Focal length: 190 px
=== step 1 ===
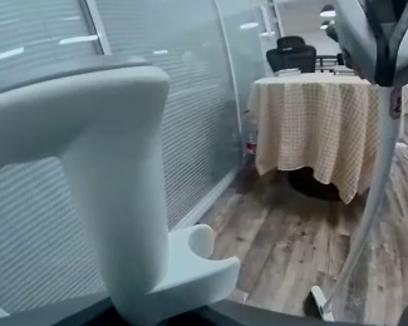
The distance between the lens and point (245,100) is 175.6 cm.
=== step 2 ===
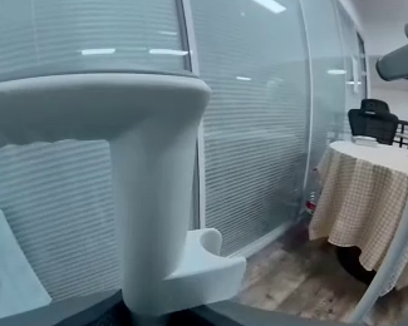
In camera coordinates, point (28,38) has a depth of 37.0 cm.
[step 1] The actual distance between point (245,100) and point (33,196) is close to 173.2 cm.
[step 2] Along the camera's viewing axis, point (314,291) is 96.0 cm out.
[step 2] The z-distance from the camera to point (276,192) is 133.7 cm.
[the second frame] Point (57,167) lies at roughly 47.8 cm from the camera.
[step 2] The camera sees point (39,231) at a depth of 44.7 cm.
